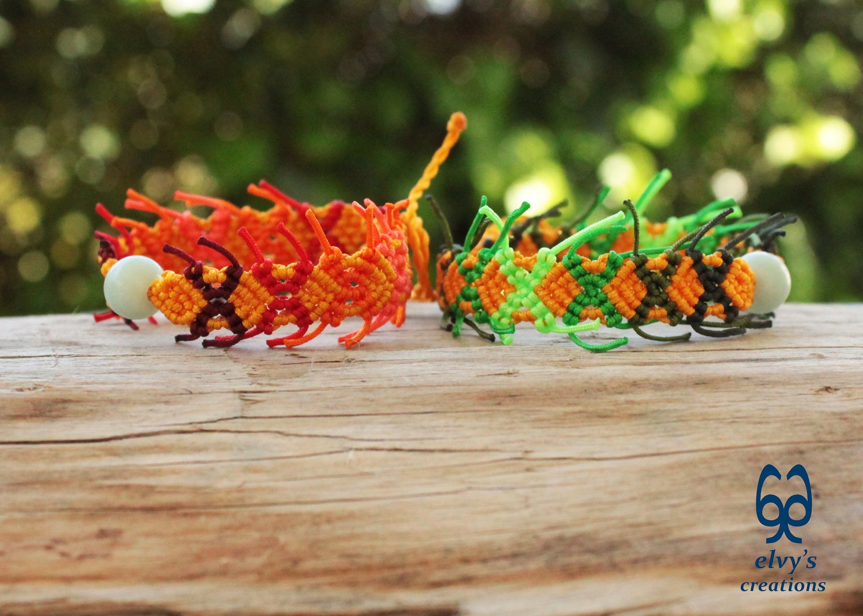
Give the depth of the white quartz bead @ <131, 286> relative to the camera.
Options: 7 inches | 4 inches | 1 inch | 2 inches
7 inches
